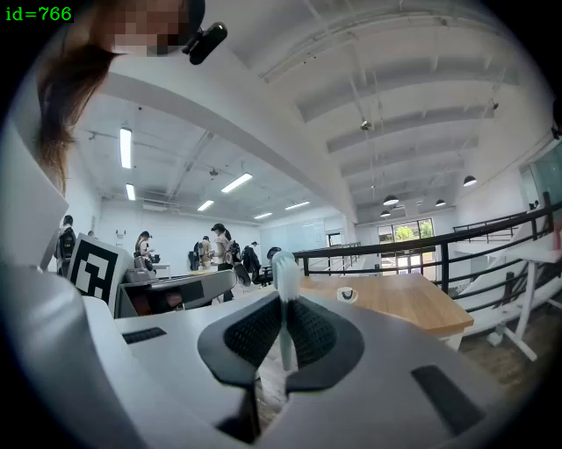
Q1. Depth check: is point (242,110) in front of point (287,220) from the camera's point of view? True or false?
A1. True.

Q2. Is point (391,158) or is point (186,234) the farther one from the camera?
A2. Point (186,234).

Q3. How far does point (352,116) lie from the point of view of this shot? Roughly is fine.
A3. 8 feet.

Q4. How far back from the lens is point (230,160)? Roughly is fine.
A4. 12 feet.

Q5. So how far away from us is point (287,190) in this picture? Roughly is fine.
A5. 21 feet.

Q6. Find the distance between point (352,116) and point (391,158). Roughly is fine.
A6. 8 feet.

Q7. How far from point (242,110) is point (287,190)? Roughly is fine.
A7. 17 feet.

